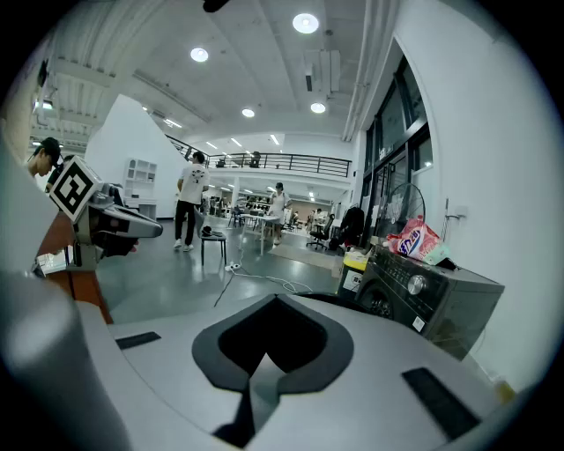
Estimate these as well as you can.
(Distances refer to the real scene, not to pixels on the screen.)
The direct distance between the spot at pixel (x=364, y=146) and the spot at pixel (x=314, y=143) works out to 234 cm.
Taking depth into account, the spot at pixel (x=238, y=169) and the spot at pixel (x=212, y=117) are 312 cm apart.
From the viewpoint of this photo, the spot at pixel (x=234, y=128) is 549 cm away.
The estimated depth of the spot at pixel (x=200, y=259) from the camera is 189 cm.
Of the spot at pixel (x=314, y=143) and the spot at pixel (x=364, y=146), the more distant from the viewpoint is the spot at pixel (x=314, y=143).
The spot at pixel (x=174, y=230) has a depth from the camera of 302 cm.
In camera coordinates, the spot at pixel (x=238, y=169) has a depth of 600 cm.
